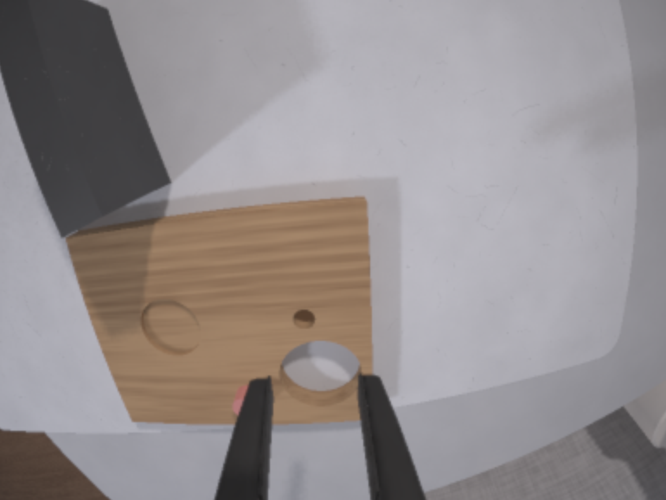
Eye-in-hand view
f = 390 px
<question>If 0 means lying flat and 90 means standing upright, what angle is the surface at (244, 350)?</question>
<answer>0°</answer>
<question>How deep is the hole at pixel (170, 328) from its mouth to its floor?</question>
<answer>4 millimetres</answer>
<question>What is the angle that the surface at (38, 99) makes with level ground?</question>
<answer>0°</answer>
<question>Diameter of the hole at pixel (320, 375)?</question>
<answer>50 millimetres</answer>
